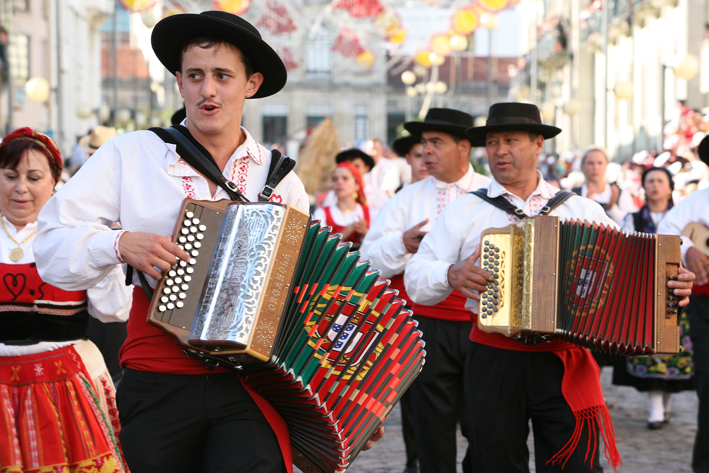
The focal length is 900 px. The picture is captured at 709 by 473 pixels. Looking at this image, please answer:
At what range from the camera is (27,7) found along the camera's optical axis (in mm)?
33188

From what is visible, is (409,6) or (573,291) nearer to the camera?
(573,291)

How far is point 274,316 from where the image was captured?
2912mm

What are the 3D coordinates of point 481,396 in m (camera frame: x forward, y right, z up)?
(4.58, 0.64, -0.81)

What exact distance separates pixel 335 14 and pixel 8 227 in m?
45.1

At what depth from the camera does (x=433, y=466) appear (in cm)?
575

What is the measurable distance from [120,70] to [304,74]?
14579mm

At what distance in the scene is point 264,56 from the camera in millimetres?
3445

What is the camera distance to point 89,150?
33.8 ft

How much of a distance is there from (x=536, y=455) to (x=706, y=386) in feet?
5.76

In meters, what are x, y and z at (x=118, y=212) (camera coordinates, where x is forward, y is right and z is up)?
(3.31, -0.87, 0.09)

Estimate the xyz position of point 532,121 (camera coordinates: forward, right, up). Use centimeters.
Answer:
(491, 97, 63)

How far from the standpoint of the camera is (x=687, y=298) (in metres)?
4.17

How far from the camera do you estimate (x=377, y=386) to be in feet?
10.8

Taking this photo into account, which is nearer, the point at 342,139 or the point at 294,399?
the point at 294,399

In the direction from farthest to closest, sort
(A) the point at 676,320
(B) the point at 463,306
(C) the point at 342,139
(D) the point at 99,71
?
(C) the point at 342,139 > (D) the point at 99,71 > (B) the point at 463,306 > (A) the point at 676,320

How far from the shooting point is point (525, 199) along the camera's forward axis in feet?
15.8

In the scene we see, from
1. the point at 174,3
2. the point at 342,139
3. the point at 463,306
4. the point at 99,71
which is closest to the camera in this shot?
the point at 463,306

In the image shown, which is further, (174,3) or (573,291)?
(174,3)

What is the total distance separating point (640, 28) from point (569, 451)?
102 ft

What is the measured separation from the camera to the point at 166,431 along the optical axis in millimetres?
3164

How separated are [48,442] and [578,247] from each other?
2663 millimetres

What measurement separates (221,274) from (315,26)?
29.8 m
